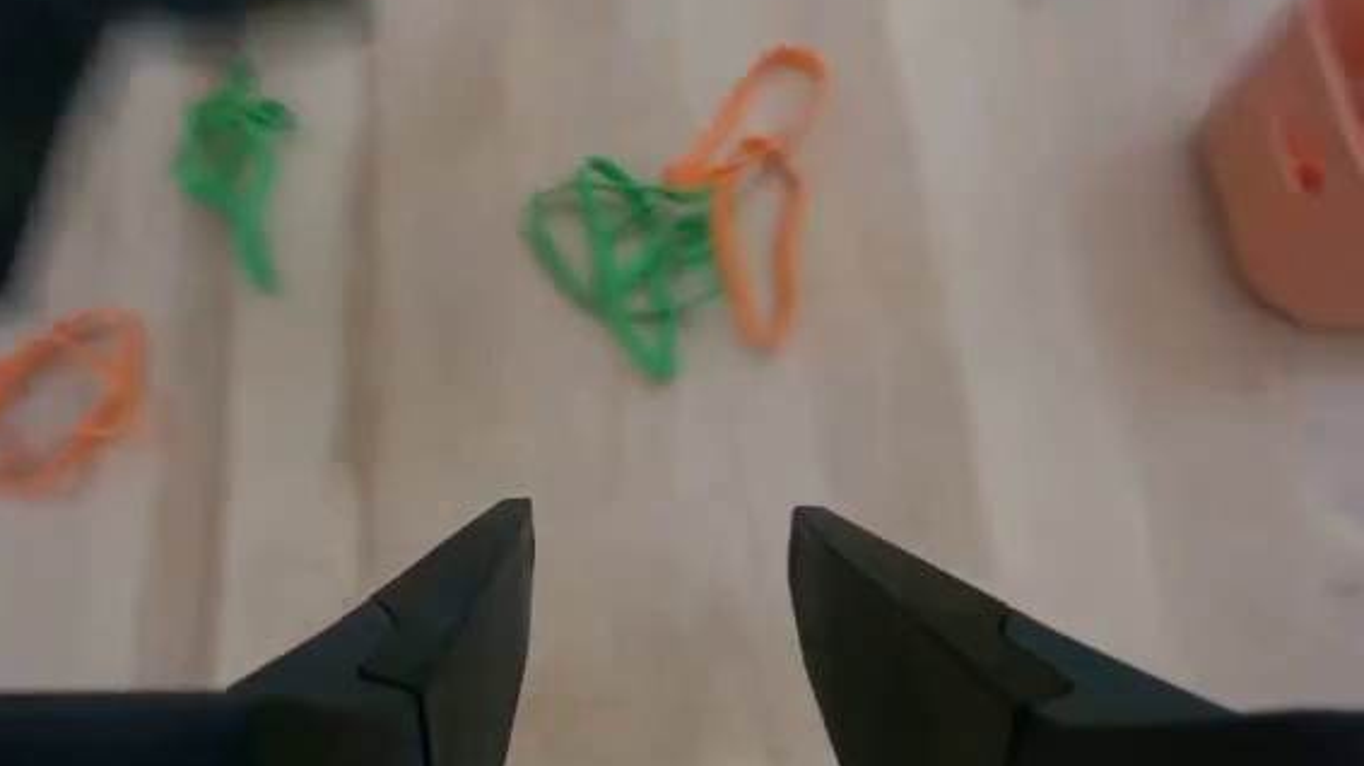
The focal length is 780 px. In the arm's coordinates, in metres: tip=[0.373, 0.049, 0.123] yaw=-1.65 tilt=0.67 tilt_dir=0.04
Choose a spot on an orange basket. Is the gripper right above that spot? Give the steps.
Orange basket: at (1280, 131)
Going straight down, the gripper lands at: (674, 589)
Gap right in the image ≈ 0.176 m
Gap up in the image ≈ 0.123 m
Image right, in the arm's axes = (cos(yaw), sin(yaw)) = (cos(-1.65), sin(-1.65)) = (-0.079, -0.997)
Image up, in the arm's axes = (-sin(yaw), cos(yaw)) = (0.997, -0.079)
Move = gap right · image right + gap up · image up = 0.176 · (-0.079, -0.997) + 0.123 · (0.997, -0.079) = (0.109, -0.185) m
Goal = tip + move = (0.373, 0.049) + (0.109, -0.185) = (0.482, -0.136) m
Length of the move = √(0.109² + (-0.185)²) = 0.215 m
Lined up (within 0.02 m)? 0.215 ≥ 0.02, so no
